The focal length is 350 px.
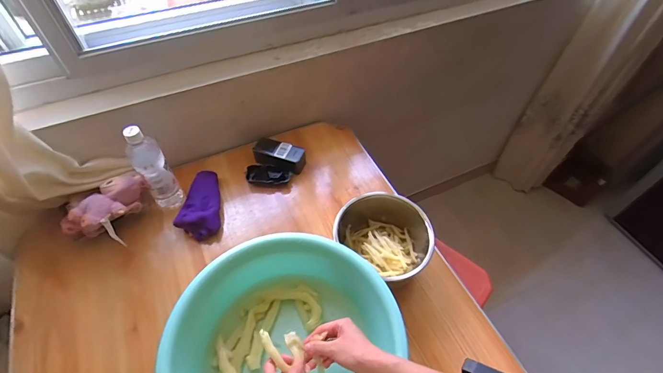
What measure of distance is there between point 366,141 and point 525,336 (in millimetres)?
1341

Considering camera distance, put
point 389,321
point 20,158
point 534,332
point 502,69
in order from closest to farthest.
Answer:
1. point 389,321
2. point 20,158
3. point 502,69
4. point 534,332

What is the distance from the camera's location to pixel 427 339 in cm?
67.1

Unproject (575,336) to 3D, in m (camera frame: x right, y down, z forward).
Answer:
(1.195, 0.733, 1.694)

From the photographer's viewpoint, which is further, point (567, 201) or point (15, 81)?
point (567, 201)

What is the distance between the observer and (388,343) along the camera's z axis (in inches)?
22.60

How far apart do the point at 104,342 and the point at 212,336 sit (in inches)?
8.71

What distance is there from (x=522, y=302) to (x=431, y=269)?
4.554 ft

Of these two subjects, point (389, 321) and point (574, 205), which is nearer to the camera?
point (389, 321)

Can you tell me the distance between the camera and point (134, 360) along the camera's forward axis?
0.639m

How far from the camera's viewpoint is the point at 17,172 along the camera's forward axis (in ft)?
2.102

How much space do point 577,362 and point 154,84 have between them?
2.125 metres

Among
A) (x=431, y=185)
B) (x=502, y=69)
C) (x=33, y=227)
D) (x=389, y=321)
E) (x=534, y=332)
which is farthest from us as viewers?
(x=431, y=185)

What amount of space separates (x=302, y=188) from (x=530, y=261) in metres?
1.580

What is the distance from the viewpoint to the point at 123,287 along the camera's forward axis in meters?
0.725

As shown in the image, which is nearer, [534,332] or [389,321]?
[389,321]

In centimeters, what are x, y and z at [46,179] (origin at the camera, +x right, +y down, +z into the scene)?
(-57.0, -1.4, 69.1)

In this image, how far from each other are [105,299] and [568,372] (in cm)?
202.0

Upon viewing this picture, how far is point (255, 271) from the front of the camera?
26.39 inches

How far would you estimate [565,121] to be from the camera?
1546 mm

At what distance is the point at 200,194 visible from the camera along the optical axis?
2.676 ft

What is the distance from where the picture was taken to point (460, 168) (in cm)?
201.2

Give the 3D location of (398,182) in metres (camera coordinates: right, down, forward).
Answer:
(0.417, -0.025, 2.161)
